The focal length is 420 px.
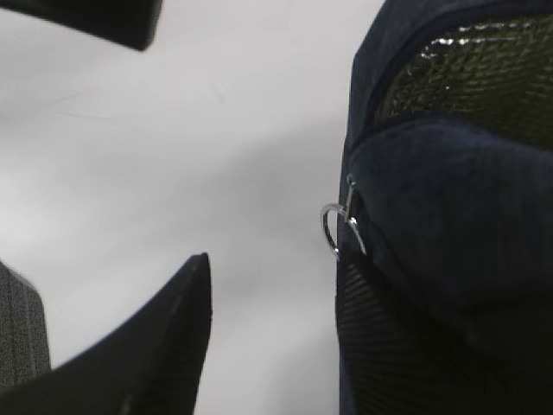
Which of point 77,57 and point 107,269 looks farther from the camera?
point 77,57

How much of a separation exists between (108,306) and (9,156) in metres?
0.164

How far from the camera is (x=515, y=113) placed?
155mm

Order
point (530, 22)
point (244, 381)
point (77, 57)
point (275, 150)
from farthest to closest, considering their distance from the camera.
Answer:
point (77, 57)
point (275, 150)
point (244, 381)
point (530, 22)

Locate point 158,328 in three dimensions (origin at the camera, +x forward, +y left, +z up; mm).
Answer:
(80, 22, -26)

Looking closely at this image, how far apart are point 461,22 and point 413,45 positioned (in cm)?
1.5

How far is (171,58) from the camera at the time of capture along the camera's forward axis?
40.7 centimetres

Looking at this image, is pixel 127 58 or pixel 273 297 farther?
pixel 127 58

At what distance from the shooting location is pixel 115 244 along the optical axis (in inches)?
10.41

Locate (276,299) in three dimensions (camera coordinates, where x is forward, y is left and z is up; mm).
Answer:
(232, 1, -59)

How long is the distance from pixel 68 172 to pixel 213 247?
0.130m

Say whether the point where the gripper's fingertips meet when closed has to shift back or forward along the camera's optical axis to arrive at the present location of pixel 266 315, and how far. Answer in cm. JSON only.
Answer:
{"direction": "forward", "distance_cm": 10.5}

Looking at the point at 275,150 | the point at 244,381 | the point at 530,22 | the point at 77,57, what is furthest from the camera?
the point at 77,57

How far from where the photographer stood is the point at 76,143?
1.072 feet

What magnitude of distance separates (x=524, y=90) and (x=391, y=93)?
51 mm

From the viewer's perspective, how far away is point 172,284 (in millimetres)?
98

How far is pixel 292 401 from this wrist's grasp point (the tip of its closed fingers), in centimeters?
10.4

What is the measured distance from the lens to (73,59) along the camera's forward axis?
0.412 m

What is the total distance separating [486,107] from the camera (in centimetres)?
15.1

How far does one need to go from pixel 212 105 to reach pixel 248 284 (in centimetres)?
17.5

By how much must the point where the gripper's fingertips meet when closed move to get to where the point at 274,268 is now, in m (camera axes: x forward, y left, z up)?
(0.125, 0.001, -0.019)

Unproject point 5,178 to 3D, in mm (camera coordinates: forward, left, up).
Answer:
(306, 195, 9)

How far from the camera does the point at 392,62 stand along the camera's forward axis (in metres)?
0.132

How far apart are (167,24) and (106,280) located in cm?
30.8

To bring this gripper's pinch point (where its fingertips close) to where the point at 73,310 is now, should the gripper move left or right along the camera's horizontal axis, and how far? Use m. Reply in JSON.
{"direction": "left", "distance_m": 0.112}

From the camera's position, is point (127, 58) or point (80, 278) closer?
point (80, 278)

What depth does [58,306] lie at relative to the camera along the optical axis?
238mm
